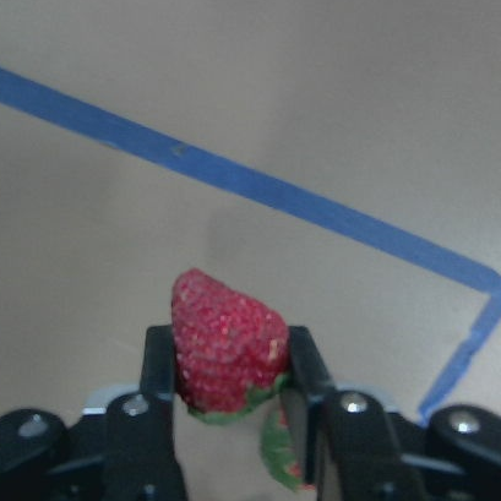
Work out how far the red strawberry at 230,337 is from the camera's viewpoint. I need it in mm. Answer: ~131 millimeters
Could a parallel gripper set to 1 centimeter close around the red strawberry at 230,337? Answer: No
